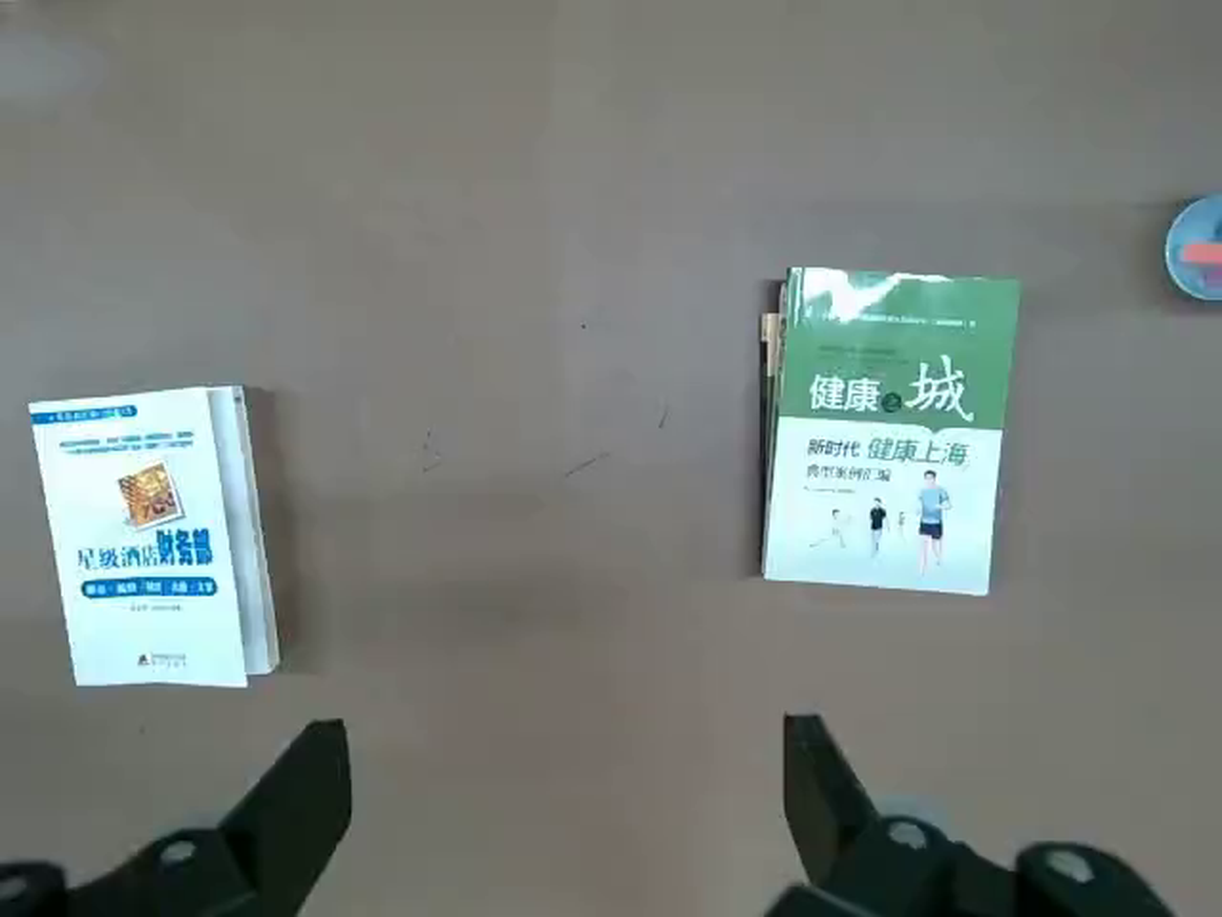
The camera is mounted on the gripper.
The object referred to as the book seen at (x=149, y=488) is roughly 23.3 cm long.
